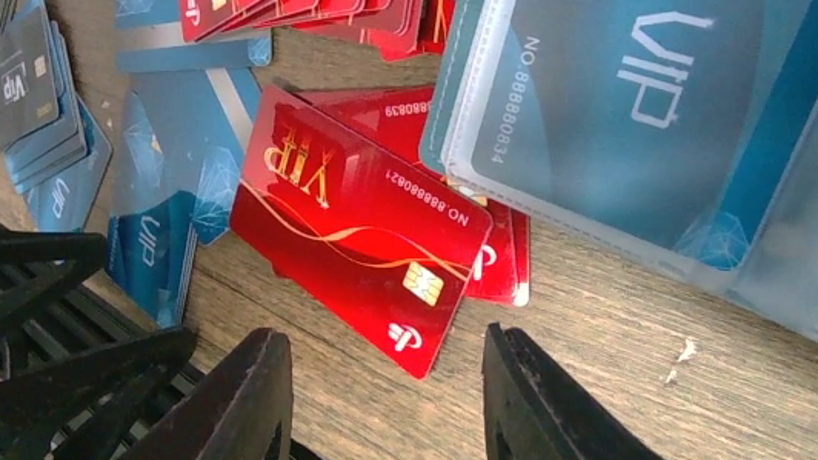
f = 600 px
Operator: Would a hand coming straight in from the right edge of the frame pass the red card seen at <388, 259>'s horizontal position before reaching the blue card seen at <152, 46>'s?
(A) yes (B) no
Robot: (A) yes
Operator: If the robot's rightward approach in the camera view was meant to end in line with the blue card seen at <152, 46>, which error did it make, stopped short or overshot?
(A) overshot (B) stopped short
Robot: (A) overshot
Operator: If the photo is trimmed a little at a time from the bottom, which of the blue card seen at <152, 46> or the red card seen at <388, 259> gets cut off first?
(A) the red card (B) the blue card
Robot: (A) the red card
